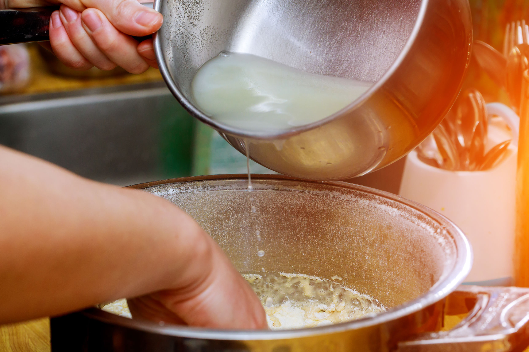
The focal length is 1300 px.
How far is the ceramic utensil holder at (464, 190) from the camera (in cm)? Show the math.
Opposite edges: (492, 118), (492, 284)
Real size ≈ 15.1 cm
Apparent size = 284 − 118 = 166 px
Distance = focal length × real size ÷ apparent size = 1300 × 15.1 ÷ 166 = 118.3 cm
